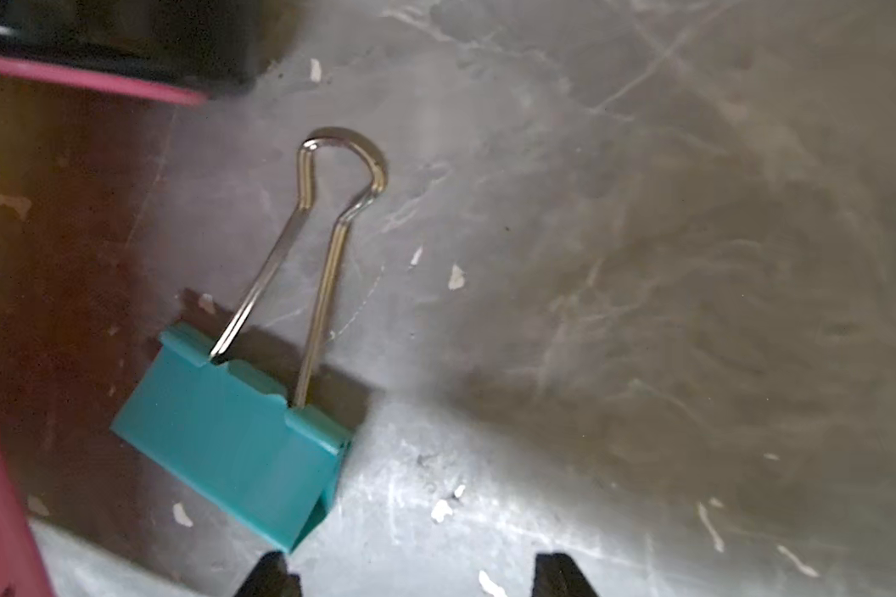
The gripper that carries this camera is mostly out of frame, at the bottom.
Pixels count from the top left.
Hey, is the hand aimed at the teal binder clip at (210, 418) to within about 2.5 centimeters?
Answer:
no
